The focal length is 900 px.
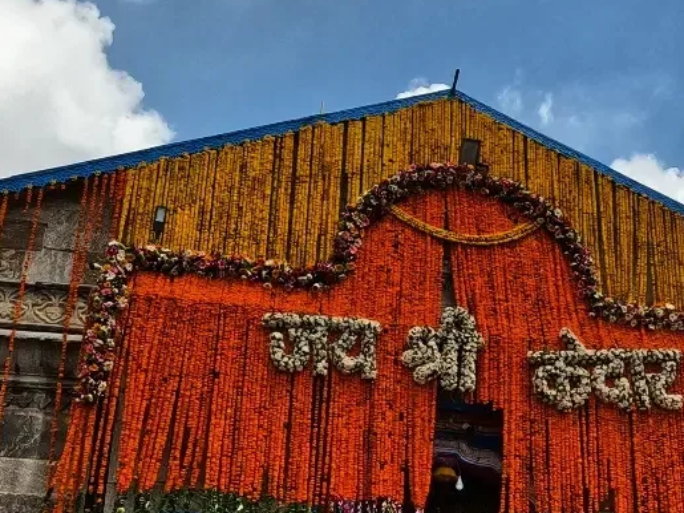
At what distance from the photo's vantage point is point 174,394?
11624mm

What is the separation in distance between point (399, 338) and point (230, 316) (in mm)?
2335

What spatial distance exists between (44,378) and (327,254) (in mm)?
4188

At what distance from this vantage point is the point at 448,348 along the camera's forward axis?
12478 millimetres

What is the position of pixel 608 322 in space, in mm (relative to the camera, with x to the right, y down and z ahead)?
(4031, 984, 13318)

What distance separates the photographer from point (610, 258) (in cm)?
1389

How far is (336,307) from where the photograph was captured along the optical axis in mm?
12663

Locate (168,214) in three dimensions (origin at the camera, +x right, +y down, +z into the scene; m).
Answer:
(-2.42, -0.56, 13.04)

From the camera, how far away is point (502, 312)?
1310 centimetres

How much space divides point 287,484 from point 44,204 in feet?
17.8

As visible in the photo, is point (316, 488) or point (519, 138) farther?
point (519, 138)

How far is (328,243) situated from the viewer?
1323 centimetres

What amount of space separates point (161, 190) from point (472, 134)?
195 inches

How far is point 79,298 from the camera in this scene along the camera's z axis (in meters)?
12.6

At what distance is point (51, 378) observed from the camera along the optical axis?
1231cm

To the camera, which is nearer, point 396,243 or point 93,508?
point 93,508

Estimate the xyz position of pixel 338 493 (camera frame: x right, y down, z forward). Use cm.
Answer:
(-5, 305, 1141)

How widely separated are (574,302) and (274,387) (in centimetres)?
477

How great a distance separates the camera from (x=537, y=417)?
12421 mm

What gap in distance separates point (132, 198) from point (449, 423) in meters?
5.63
